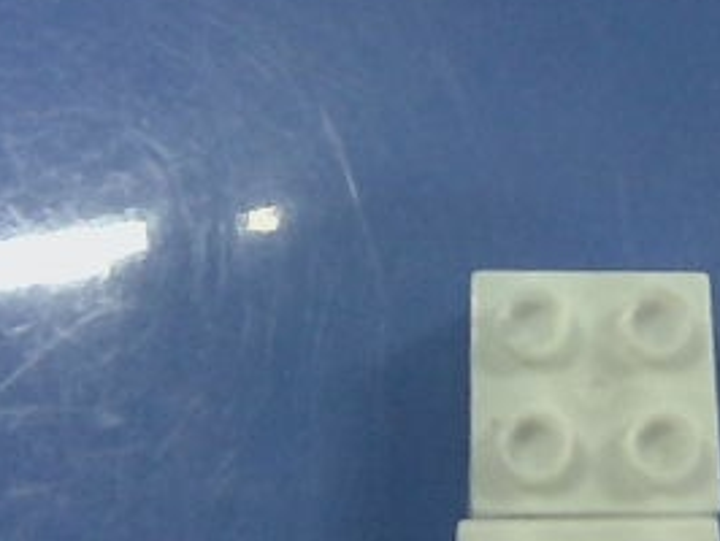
So how far away from us is the spot at 380,131 in this picture in mm? 194
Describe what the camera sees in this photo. A pale, whitish toy brick with four round hollow studs sits at the lower right, and the edge of another pale piece shows just below it. The rest of the view is a shiny blue surface with fine scratches. Bright white reflections of light show on the left side.
the depth at the spot at 699,285 in mm? 161
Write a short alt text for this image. A pale studded toy brick on a scratched, glossy blue surface.
Give me the depth of the blocks near 594,401. Use mm. 157
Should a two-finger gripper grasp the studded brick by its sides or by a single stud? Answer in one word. Sides
